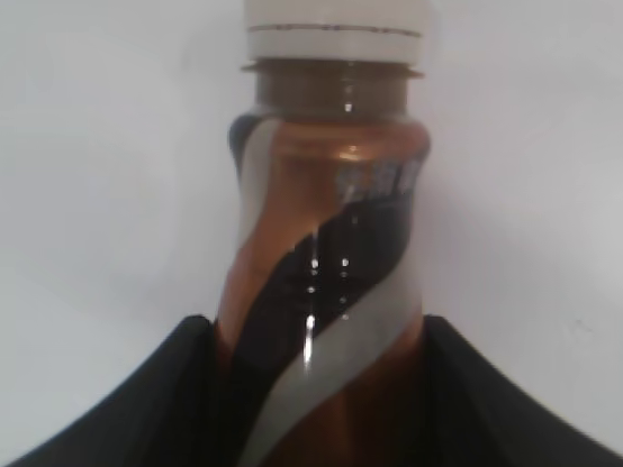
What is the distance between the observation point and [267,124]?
0.094 m

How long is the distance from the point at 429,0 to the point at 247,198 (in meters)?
0.071

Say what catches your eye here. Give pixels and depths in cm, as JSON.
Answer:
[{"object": "bottle", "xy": [327, 264], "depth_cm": 9.4}]

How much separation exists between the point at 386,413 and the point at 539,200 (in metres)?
0.082

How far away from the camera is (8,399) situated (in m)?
0.183

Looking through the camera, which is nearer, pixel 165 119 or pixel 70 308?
pixel 165 119

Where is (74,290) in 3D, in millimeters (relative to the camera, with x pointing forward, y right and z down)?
(167, -71, 17)

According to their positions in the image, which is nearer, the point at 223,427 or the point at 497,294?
the point at 223,427

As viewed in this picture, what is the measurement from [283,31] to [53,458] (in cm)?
7.0

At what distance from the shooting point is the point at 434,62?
13.8 centimetres

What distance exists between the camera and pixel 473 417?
0.084 metres

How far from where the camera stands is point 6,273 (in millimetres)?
166

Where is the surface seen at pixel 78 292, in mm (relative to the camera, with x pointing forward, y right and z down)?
(167, -70, 18)

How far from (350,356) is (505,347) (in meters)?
0.089

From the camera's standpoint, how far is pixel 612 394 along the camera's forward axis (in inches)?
6.72

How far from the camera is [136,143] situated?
0.149 metres

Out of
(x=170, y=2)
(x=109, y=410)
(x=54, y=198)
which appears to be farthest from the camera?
(x=54, y=198)

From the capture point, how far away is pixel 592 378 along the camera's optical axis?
0.555 ft
